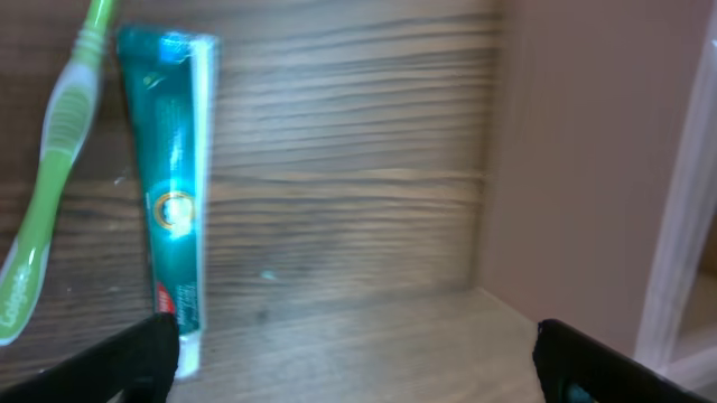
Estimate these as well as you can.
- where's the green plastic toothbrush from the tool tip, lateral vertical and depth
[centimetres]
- 10.3 centimeters left, 5.0 centimeters up and 6.4 centimeters forward to get there.
